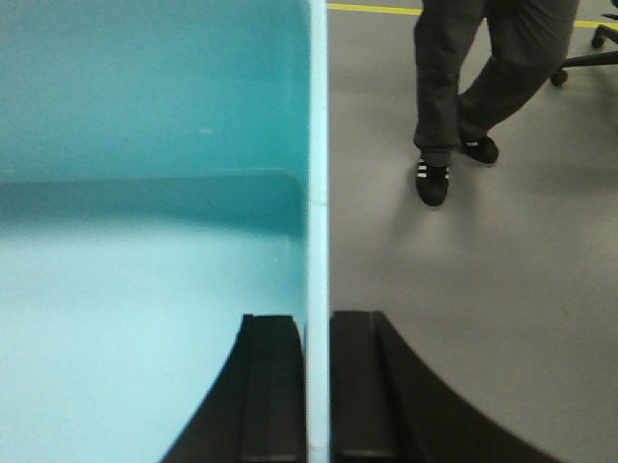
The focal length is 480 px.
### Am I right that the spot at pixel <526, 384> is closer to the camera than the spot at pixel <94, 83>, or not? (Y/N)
N

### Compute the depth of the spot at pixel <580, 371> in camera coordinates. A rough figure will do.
121 cm

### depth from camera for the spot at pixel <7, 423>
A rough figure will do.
21 cm

